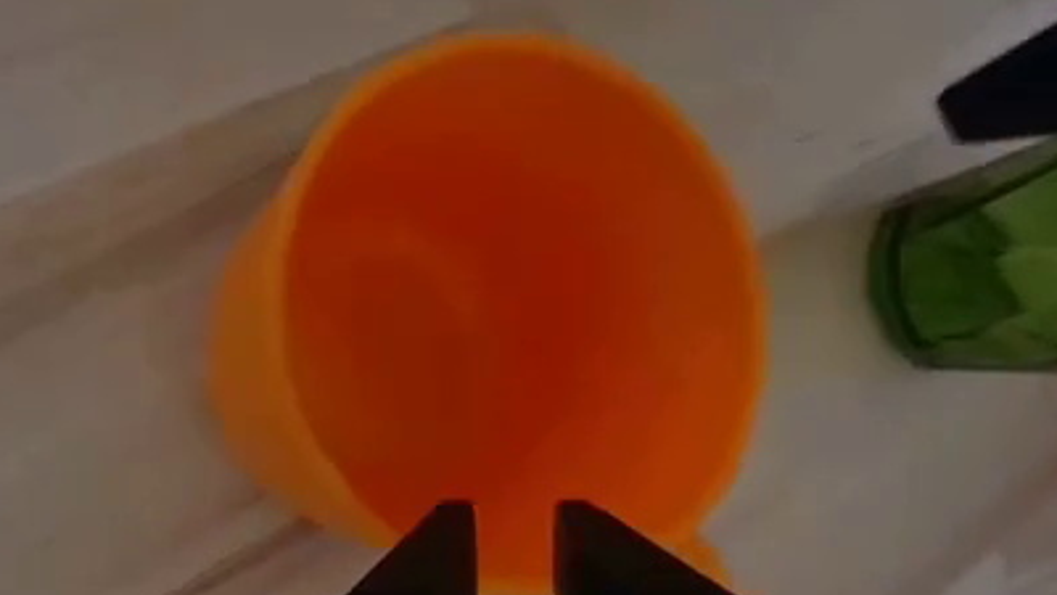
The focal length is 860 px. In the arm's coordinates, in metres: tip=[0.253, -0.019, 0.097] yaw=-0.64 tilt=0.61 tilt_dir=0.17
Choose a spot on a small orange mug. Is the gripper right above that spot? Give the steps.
Small orange mug: pixel (492, 318)
Going straight down, the gripper lands at: (292, 509)
Offset right in the image ≈ 0.043 m
Offset up in the image ≈ 0.047 m
Image right, in the arm's axes = (cos(yaw), sin(yaw)) = (cos(-0.64), sin(-0.64)) = (0.802, -0.597)
Image up, in the arm's axes = (-sin(yaw), cos(yaw)) = (0.597, 0.802)
Move = offset right × image right + offset up × image up = 0.043 × (0.802, -0.597) + 0.047 × (0.597, 0.802) = (0.063, 0.012) m
New position = tip + move = (0.253, -0.019) + (0.063, 0.012) = (0.316, -0.007) m
Distance to move = √(0.063² + 0.012²) = 0.064 m
Lined up (within 0.02 m)? 0.064 ≥ 0.02, so no
